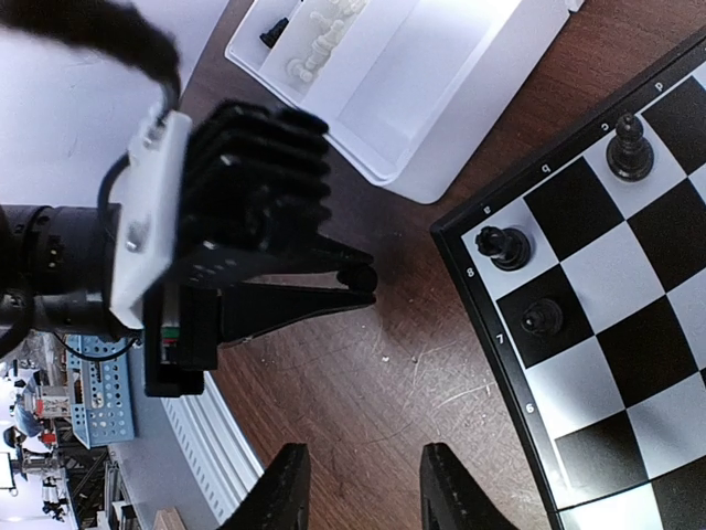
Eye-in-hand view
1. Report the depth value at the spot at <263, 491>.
6.7 cm from the camera.
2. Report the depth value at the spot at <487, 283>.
15.2 cm from the camera.
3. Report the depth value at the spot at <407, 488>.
18.1 cm from the camera.
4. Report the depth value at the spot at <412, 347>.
19.2 cm from the camera.
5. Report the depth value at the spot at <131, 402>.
50.1 cm from the camera.
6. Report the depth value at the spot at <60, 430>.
237.7 cm from the camera.
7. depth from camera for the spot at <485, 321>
Close to 15.1 cm.
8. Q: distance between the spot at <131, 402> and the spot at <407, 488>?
About 51.8 cm.
